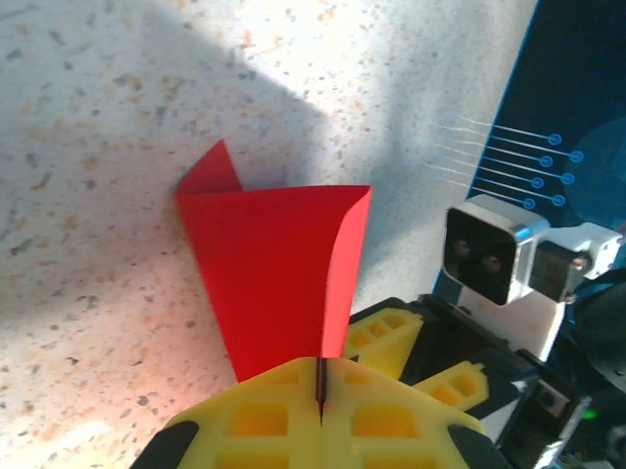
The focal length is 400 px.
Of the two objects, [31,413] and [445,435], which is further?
[31,413]

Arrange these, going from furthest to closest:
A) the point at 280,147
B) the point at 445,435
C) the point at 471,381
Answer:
the point at 471,381, the point at 280,147, the point at 445,435

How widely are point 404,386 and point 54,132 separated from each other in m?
0.081

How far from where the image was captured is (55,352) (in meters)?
0.090

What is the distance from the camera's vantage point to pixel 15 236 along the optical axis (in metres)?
0.074

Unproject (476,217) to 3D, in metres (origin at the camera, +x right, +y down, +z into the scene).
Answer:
(0.075, -0.008, 0.179)

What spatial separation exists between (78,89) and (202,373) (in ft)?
0.349

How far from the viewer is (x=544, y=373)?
0.590 feet

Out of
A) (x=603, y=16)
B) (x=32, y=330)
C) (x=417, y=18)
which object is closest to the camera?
(x=32, y=330)

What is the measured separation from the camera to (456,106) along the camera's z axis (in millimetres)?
347

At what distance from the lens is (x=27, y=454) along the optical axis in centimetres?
9.3

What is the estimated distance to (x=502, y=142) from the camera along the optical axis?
25.59 inches

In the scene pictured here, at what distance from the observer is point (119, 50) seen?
0.079 m

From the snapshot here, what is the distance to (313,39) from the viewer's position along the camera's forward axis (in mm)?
133

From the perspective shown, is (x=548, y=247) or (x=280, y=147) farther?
(x=548, y=247)

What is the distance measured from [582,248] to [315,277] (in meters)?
0.131

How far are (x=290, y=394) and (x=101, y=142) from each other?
6.4 cm

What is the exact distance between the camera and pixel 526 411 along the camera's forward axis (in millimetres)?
182

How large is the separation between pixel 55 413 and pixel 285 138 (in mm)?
104

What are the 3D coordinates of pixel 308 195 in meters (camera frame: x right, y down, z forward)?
(-0.001, -0.010, 0.105)

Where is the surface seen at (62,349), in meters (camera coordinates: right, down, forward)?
(-0.058, 0.027, 0.091)
